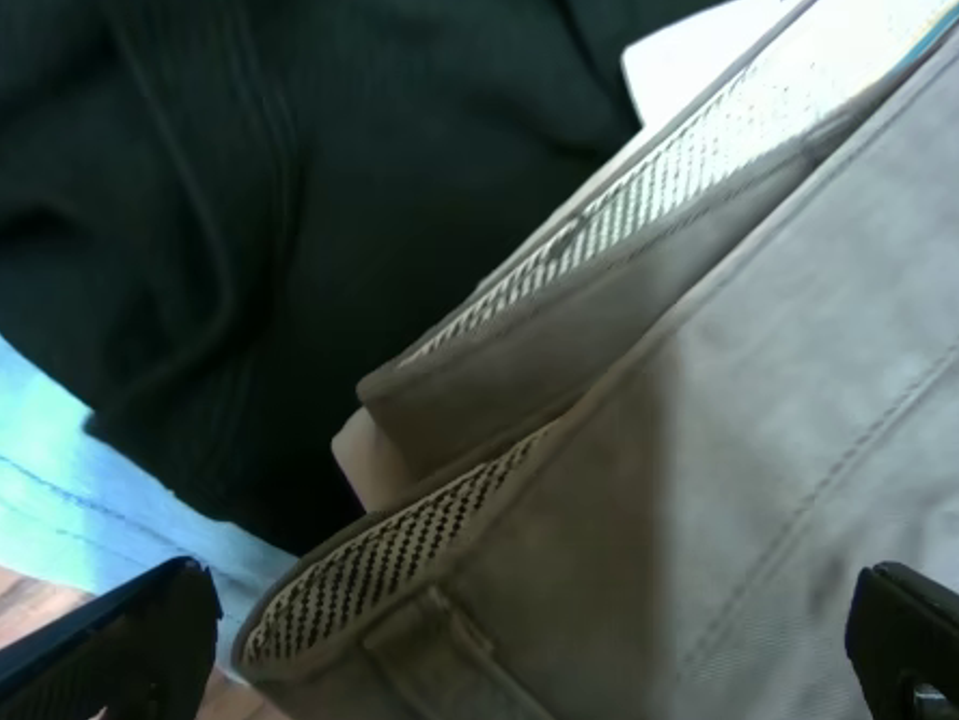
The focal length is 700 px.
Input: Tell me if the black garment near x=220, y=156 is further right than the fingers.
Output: nope
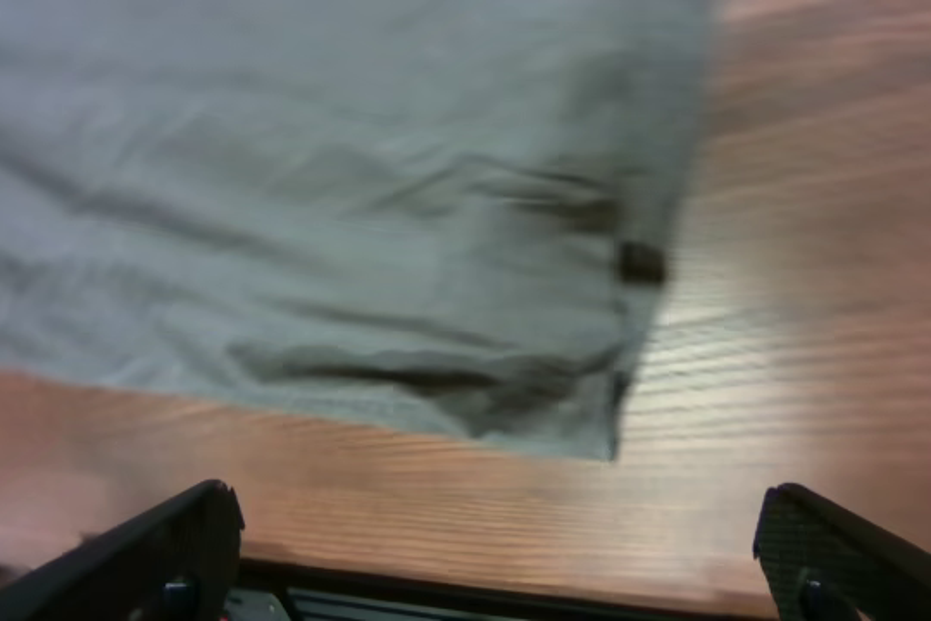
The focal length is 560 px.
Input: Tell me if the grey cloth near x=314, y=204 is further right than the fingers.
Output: nope
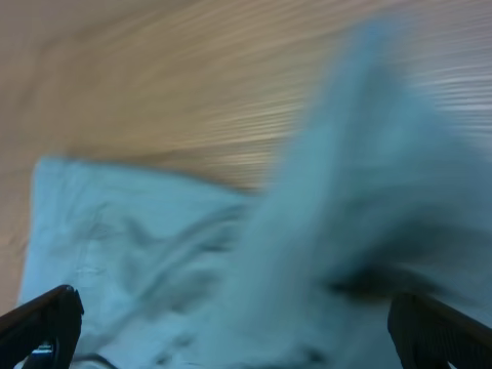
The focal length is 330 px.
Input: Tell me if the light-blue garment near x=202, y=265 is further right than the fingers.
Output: nope
